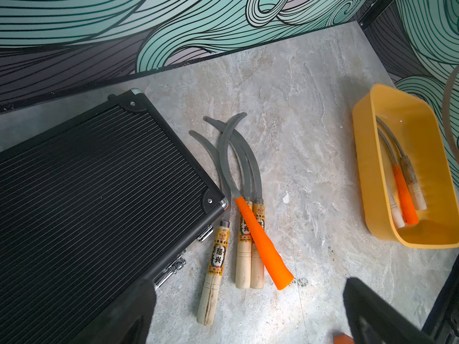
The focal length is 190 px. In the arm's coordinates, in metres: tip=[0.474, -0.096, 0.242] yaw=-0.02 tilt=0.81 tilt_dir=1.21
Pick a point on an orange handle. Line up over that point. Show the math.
Orange handle: pixel (282, 276)
Where the gripper would land: (200, 250)
Gap right in the picture ≈ 0.118 m
Gap up in the picture ≈ -0.035 m
Picture right, in the arm's axes = (cos(yaw), sin(yaw)) = (cos(-0.02), sin(-0.02)) = (1.000, -0.020)
Picture up, in the arm's axes = (-sin(yaw), cos(yaw)) = (0.020, 1.000)
Move = gap right × picture right + gap up × picture up = 0.118 × (1.000, -0.020) + (-0.035) × (0.020, 1.000) = (0.117, -0.037) m
Target = tip + move = (0.474, -0.096) + (0.117, -0.037) = (0.591, -0.133) m
Length of the move = √(0.117² + (-0.037)²) = 0.123 m
Lined up already (within 0.02 m)? 0.123 ≥ 0.02, so no
